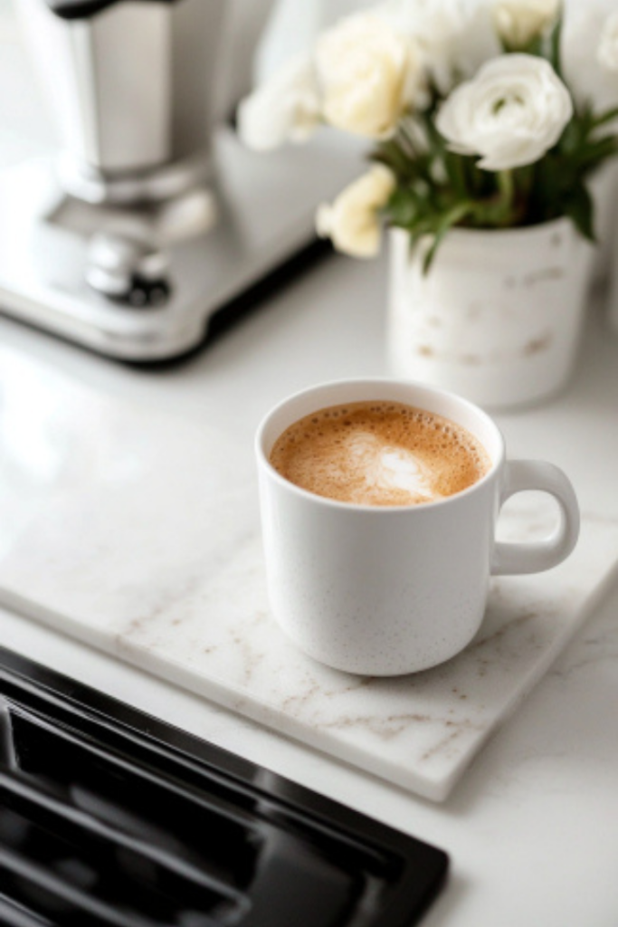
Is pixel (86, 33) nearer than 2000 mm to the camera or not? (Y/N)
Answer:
Y
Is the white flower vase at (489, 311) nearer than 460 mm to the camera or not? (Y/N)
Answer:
N
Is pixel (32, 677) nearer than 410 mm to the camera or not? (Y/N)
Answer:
N
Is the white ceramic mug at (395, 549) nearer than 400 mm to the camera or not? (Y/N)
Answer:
N
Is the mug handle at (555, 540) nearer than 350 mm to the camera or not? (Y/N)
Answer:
N
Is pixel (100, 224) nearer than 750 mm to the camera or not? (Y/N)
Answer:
N
